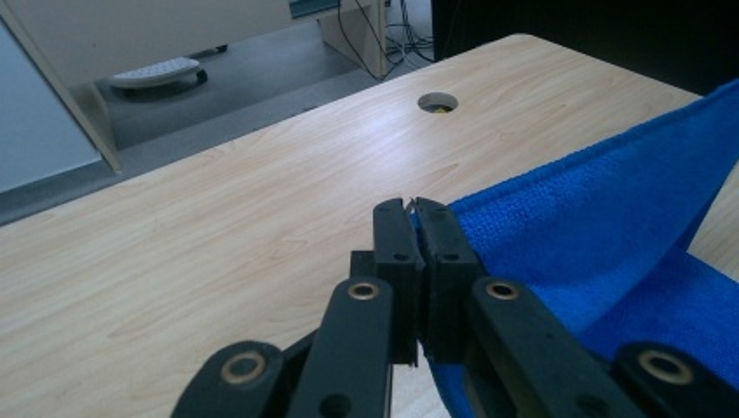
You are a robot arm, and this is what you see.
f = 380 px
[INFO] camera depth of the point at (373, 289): 7.3 cm
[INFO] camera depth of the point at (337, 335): 6.0 cm
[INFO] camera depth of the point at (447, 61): 54.1 cm
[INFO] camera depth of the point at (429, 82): 50.1 cm
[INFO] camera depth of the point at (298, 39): 207.1 cm
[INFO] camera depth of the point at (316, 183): 37.3 cm
